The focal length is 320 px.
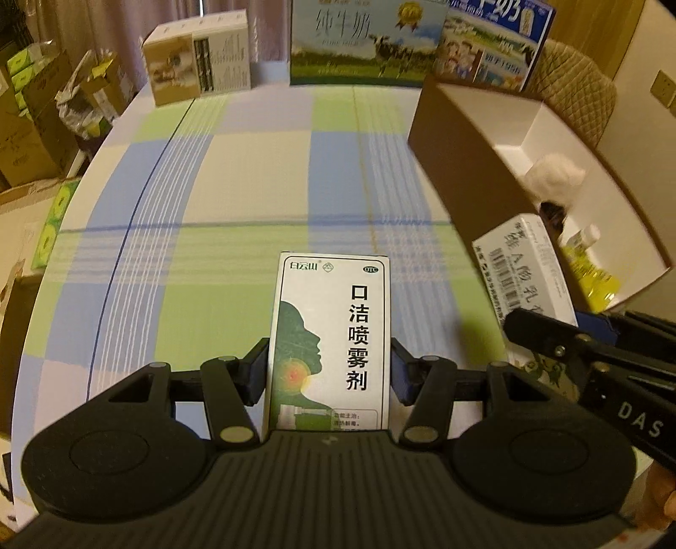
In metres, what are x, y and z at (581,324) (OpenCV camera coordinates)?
(0.139, 0.031, 0.131)

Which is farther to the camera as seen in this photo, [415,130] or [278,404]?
[415,130]

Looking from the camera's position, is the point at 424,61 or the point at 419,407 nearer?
the point at 419,407

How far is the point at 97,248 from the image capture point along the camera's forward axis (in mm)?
301

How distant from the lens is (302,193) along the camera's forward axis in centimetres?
36.4

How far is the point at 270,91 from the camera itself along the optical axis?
0.49 meters

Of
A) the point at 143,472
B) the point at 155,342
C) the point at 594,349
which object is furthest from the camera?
the point at 155,342

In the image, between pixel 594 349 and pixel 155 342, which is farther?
pixel 155 342

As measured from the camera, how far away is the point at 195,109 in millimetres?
451

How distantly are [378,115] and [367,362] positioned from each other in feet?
1.48

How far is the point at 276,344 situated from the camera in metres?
0.14

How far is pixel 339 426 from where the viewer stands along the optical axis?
0.396 ft

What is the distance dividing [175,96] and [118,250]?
1.050 ft

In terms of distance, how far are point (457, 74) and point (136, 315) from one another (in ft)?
2.27

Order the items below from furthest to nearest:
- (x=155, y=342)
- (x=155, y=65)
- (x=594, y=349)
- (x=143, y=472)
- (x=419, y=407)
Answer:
(x=155, y=65)
(x=155, y=342)
(x=594, y=349)
(x=419, y=407)
(x=143, y=472)

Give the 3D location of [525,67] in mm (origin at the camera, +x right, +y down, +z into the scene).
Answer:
(382, -395, 434)

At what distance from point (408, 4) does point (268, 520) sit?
2.000 feet

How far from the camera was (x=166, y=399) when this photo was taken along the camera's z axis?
71mm

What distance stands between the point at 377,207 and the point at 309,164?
4.20 inches

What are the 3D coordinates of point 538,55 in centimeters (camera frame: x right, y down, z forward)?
(39.8, -40.9, 40.0)

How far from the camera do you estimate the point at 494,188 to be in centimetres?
26.7

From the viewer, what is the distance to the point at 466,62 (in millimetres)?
494

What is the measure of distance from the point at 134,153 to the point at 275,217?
0.27 m
